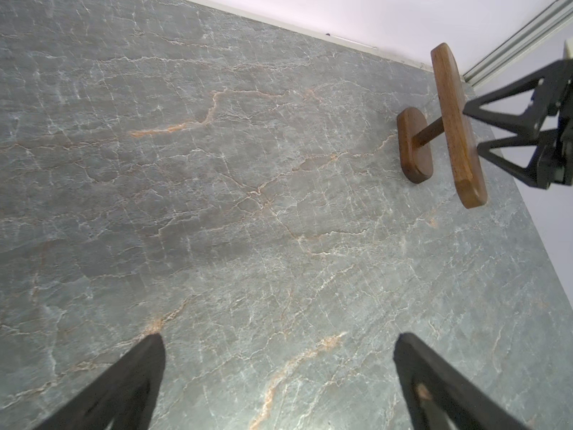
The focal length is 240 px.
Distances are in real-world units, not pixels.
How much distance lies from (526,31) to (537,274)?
0.47 metres

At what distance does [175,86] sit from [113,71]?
59 mm

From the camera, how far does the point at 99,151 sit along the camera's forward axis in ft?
0.68

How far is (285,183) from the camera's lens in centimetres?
28.4

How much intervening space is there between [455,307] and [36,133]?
49.7 centimetres

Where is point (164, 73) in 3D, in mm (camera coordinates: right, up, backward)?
(-135, 147, -258)

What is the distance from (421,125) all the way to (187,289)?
16.59 inches

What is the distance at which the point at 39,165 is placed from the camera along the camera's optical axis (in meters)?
0.19

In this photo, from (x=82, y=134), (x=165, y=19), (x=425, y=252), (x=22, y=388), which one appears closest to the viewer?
(x=22, y=388)

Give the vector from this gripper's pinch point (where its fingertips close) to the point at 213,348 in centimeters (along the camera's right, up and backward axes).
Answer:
(-5.7, -5.7, -10.7)

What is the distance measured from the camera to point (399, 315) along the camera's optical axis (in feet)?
0.97

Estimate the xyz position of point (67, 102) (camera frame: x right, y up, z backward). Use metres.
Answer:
(-0.200, 0.096, -0.209)

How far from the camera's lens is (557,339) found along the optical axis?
0.42 metres

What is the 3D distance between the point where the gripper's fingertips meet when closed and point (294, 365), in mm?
155

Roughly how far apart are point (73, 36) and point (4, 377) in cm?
27.9

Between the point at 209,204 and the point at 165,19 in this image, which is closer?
the point at 209,204

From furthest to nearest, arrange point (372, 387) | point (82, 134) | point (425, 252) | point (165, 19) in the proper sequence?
point (425, 252) > point (165, 19) > point (372, 387) > point (82, 134)

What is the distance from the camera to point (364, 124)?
37.7 cm

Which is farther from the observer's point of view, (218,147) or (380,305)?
(380,305)

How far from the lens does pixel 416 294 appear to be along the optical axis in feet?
1.04

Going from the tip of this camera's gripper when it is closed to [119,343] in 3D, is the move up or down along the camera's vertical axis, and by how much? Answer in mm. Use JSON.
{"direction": "down", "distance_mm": 41}

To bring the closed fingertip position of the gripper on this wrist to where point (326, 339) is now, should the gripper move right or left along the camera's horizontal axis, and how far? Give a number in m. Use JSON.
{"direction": "right", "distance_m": 0.045}

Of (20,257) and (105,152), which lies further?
(105,152)

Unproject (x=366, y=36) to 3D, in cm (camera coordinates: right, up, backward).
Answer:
(15.0, 31.6, -46.0)

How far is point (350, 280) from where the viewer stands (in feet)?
0.92

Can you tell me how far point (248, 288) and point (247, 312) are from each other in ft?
0.07

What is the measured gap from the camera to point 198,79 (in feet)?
0.90
